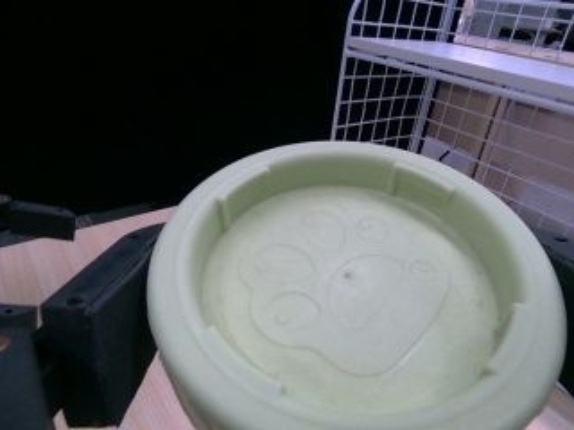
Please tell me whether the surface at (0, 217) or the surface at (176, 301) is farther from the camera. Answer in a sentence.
The more distant is the surface at (0, 217).
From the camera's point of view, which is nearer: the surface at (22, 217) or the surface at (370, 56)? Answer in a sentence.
The nearer one is the surface at (22, 217).
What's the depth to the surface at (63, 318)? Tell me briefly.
Approximately 2.5 inches.
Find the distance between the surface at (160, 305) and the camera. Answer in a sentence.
The depth is 2.7 inches.
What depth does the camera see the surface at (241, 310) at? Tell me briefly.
Approximately 3.2 inches.
